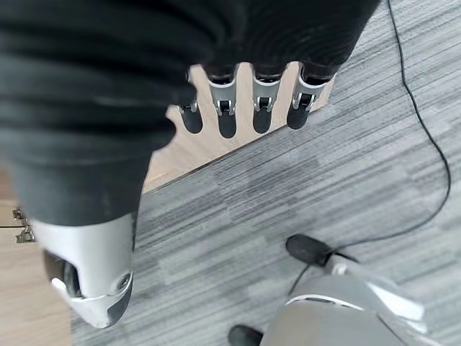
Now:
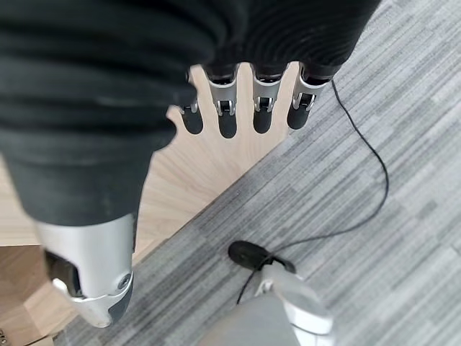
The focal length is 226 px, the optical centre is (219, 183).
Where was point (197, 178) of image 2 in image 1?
hidden
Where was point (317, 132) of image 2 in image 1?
[363, 108]
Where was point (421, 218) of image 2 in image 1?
[445, 228]
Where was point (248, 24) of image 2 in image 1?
on the gripper
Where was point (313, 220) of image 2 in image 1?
[327, 197]
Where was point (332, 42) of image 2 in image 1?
on the gripper
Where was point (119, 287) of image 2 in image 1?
on the gripper
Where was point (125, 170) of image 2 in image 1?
on the gripper
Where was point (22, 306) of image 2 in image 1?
hidden
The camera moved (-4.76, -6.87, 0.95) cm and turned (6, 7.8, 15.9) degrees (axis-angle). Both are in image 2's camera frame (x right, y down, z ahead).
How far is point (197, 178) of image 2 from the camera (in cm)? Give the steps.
In image 1: hidden, so can't triangulate
Depth ≈ 40.4 cm
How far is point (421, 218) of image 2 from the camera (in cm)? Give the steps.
In image 1: (445, 228)
Lens distortion: small
Corrected for the turn = (445, 228) rotated by (-6, -7.8, -15.9) degrees = (399, 192)
Parallax in y = 192 − 218 = -26 px
Pixels from centre = 192 − 183 = 9 px
Depth = (focal length × move down − pixels from centre × move ahead) / parallax = (226 × (-6.87) − 9 × 0.95) / (-26) = (-1552.62 − 8.55) / (-26) = -1561.17 / (-26) = 60.0 cm
